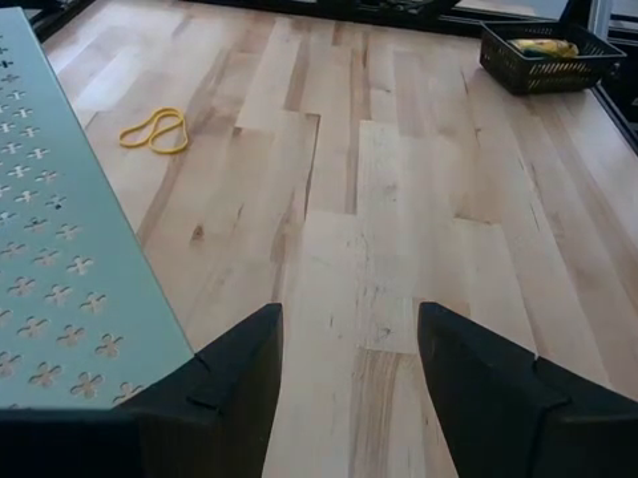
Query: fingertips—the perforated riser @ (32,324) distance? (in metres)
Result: I'd put it at 0.085 metres.
